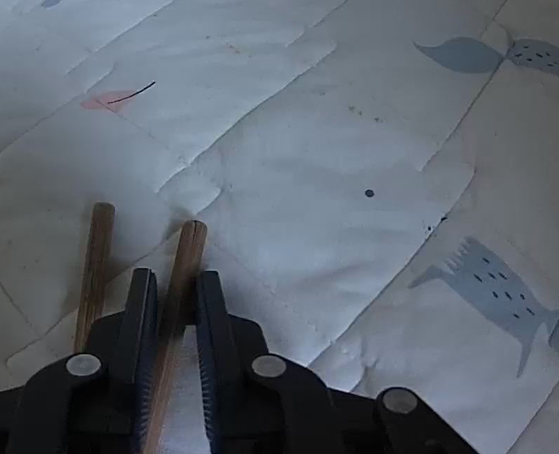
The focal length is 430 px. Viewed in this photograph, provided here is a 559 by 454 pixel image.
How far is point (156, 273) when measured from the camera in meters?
0.132

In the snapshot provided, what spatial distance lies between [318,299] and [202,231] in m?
0.042

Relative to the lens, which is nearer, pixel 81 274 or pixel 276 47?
pixel 81 274

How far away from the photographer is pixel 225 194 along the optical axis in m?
0.142

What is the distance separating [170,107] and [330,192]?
0.068 m

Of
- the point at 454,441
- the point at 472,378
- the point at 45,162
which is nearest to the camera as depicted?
the point at 454,441

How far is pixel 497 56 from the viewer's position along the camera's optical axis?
16.3 centimetres

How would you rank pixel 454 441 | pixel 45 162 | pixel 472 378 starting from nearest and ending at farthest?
pixel 454 441
pixel 472 378
pixel 45 162

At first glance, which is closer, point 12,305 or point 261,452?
point 261,452

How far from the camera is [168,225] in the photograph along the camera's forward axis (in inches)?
5.44

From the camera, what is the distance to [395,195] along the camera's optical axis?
142 millimetres

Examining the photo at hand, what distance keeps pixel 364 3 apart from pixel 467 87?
0.060 meters

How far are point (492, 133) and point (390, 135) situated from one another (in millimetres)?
45

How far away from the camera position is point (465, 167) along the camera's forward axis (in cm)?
14.6

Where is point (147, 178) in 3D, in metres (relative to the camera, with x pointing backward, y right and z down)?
(-0.144, -0.046, -0.017)

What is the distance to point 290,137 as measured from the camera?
15.0 cm

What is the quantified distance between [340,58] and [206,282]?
4.11 inches

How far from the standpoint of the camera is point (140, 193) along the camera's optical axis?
5.60 inches

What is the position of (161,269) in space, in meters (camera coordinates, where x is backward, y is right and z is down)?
(-0.133, -0.037, 0.014)

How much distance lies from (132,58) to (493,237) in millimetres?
159

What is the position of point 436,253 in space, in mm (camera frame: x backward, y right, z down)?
(-135, 52, 10)

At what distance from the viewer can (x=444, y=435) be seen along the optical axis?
0.068 metres

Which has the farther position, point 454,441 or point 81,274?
point 81,274
